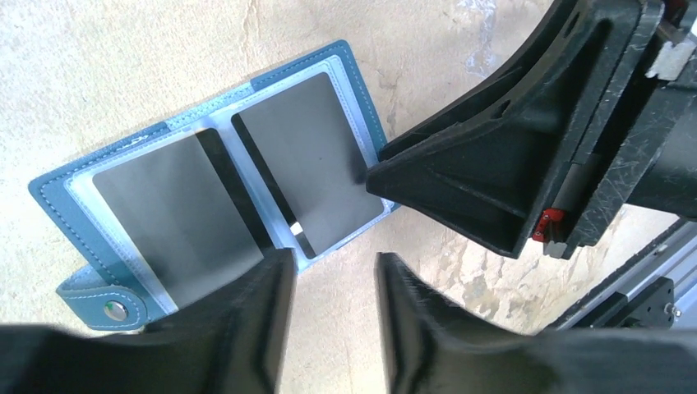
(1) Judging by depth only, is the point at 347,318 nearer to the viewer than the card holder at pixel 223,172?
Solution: No
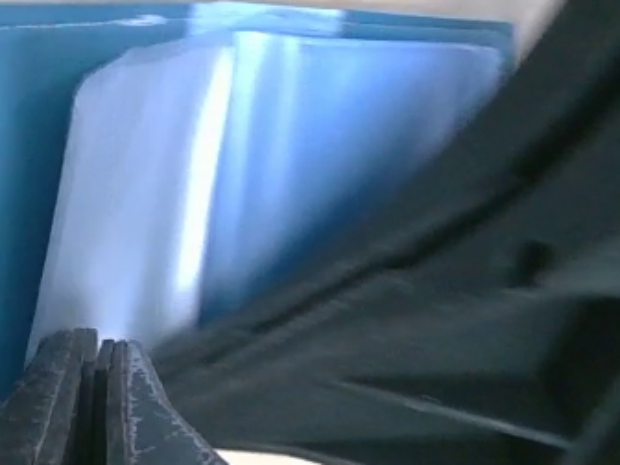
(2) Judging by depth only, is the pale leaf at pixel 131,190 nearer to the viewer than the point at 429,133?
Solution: Yes
